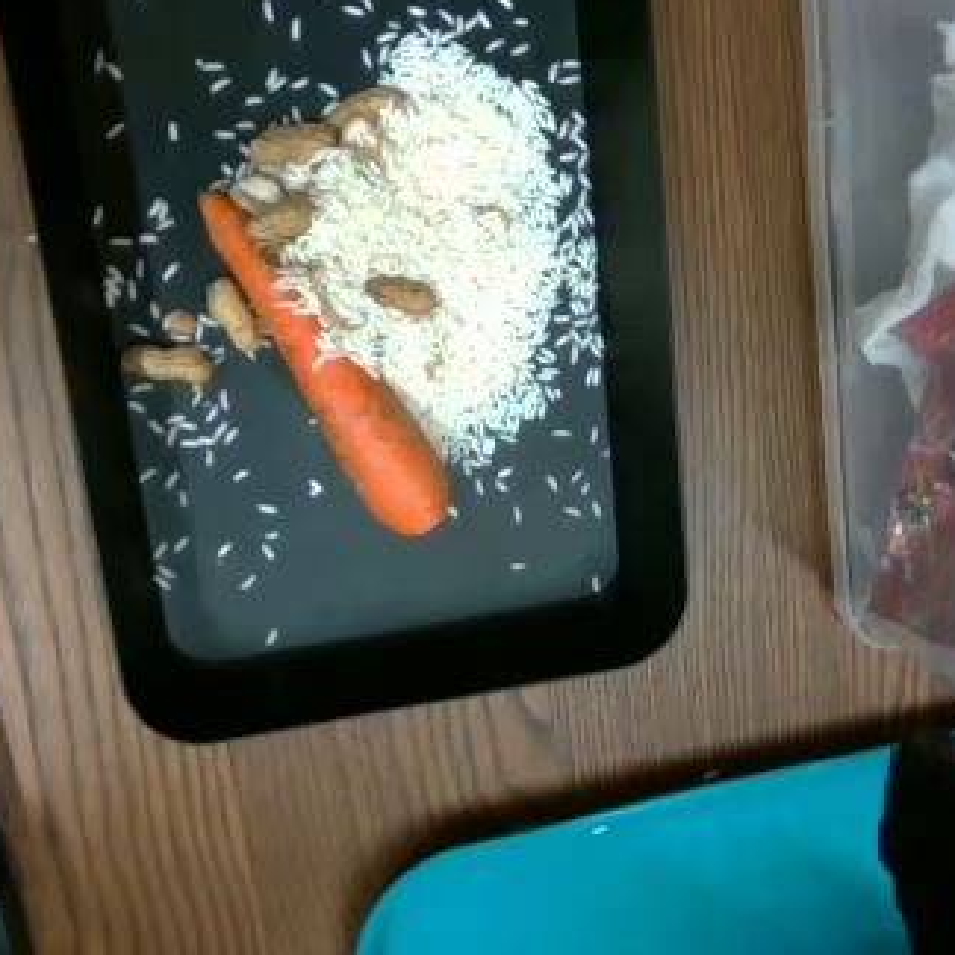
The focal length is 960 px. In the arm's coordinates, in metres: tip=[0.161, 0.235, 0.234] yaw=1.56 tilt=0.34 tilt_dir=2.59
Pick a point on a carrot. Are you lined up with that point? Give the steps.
Carrot: at (387, 458)
Spot straight below the gripper: (304, 413)
Error right in the picture ≈ 0.026 m
Error up in the picture ≈ -0.013 m
Picture right, in the arm's axes = (cos(yaw), sin(yaw)) = (cos(1.56), sin(1.56)) = (0.011, 1.000)
Picture up, in the arm's axes = (-sin(yaw), cos(yaw)) = (-1.000, 0.011)
Move = error right * picture right + error up * picture up = 0.026 * (0.011, 1.000) + (-0.013) * (-1.000, 0.011) = (0.013, 0.026) m
Target = tip + move = (0.161, 0.235) + (0.013, 0.026) = (0.174, 0.261) m
Length of the move = sqrt(0.013^2 + 0.026^2) = 0.029 m
Lined up (within 0.02 m)? 0.029 >= 0.02, so no
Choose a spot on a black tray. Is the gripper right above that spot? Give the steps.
Black tray: at (381, 620)
Spot straight below the gripper: (304, 413)
Error right in the picture ≈ 0.028 m
Error up in the picture ≈ -0.077 m
Picture right, in the arm's axes = (cos(yaw), sin(yaw)) = (cos(1.56), sin(1.56)) = (0.011, 1.000)
Picture up, in the arm's axes = (-sin(yaw), cos(yaw)) = (-1.000, 0.011)
Move = error right * picture right + error up * picture up = 0.028 * (0.011, 1.000) + (-0.077) * (-1.000, 0.011) = (0.077, 0.027) m
Target = tip + move = (0.161, 0.235) + (0.077, 0.027) = (0.238, 0.262) m
Length of the move = sqrt(0.077^2 + 0.027^2) = 0.082 m
Lined up (within 0.02 m)? 0.082 >= 0.02, so no
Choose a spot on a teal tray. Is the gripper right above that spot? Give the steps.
Teal tray: at (735, 865)
Spot straight below the gripper: (304, 413)
Error right in the picture ≈ 0.174 m
Error up in the picture ≈ -0.192 m
Picture right, in the arm's axes = (cos(yaw), sin(yaw)) = (cos(1.56), sin(1.56)) = (0.011, 1.000)
Picture up, in the arm's axes = (-sin(yaw), cos(yaw)) = (-1.000, 0.011)
Move = error right * picture right + error up * picture up = 0.174 * (0.011, 1.000) + (-0.192) * (-1.000, 0.011) = (0.194, 0.172) m
Target = tip + move = (0.161, 0.235) + (0.194, 0.172) = (0.355, 0.407) m
Length of the move = sqrt(0.194^2 + 0.172^2) = 0.259 m
Lined up (within 0.02 m)? 0.259 >= 0.02, so no
